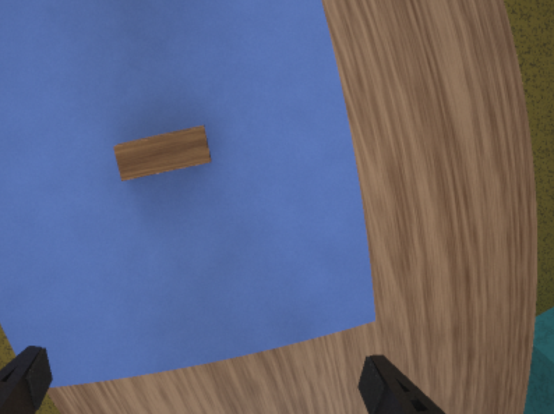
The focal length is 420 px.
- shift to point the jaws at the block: 4.4cm left; 0.9cm up
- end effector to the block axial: 28.6cm
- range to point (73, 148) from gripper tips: 34.0cm
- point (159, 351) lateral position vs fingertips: 6.1cm left
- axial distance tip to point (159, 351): 30.0cm
